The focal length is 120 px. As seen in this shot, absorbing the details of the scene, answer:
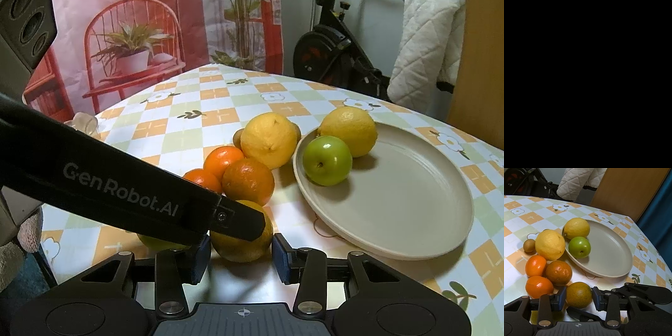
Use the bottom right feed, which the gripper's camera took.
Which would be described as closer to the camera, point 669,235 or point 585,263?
point 585,263

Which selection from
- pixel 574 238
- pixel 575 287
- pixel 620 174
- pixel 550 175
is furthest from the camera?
pixel 550 175

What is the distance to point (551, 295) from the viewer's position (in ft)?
0.340

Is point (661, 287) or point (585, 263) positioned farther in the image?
point (585, 263)

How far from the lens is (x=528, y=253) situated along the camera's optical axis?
21.3 cm

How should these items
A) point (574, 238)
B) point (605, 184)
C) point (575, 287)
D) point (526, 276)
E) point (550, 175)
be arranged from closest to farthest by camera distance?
1. point (575, 287)
2. point (526, 276)
3. point (574, 238)
4. point (605, 184)
5. point (550, 175)

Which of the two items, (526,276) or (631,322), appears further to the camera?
(526,276)

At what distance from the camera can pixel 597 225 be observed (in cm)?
35.3

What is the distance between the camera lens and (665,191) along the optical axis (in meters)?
0.494

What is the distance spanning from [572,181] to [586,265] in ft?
2.257

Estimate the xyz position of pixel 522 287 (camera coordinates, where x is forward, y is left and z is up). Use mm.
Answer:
(163, 108, -58)

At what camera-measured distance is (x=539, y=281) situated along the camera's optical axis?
0.500ft

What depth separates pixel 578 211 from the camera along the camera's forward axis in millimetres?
428

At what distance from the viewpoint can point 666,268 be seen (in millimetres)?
418

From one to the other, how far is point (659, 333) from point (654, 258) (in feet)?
1.462

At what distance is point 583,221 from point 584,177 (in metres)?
0.603

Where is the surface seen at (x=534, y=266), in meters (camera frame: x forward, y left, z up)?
(0.169, 0.085, -0.022)

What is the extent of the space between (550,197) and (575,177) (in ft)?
1.289

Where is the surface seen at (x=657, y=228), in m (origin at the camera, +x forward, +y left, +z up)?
(0.593, -0.419, 0.150)

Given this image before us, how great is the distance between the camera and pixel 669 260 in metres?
0.508

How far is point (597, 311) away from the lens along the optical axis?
0.188 metres

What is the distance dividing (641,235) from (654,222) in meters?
0.200

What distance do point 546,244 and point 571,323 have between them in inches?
5.91
